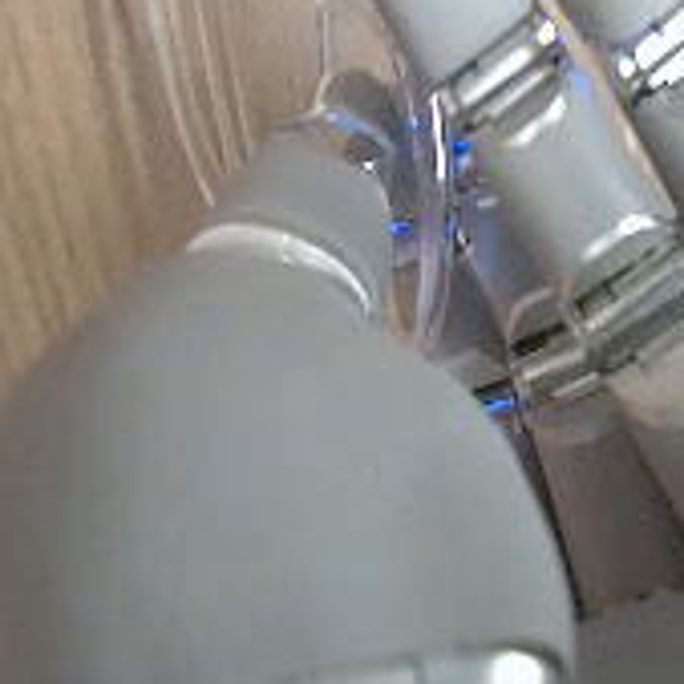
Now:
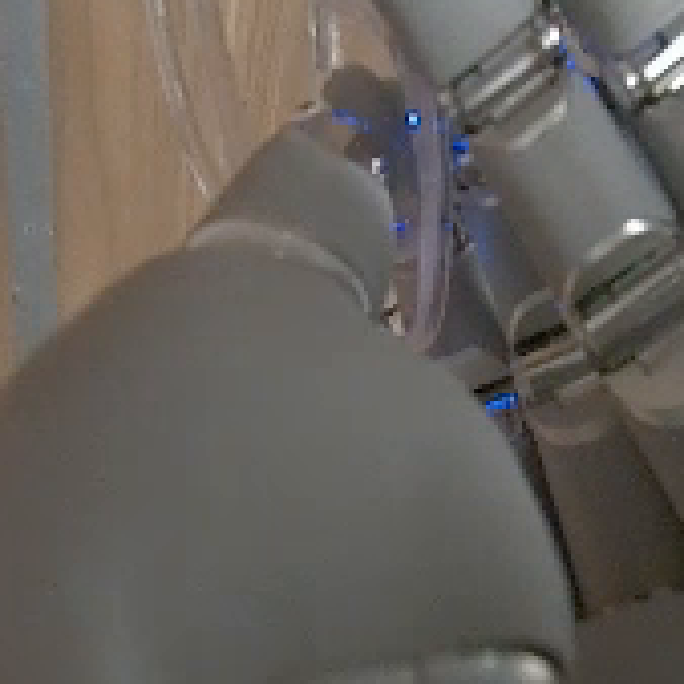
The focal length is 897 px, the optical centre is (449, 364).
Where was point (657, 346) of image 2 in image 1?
moved
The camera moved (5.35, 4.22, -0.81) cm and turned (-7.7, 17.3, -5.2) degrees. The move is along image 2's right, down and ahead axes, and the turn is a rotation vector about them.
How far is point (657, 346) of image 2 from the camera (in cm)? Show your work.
Match in image 1: it moved, so can't triangulate
Estimated depth ≈ 10.3 cm
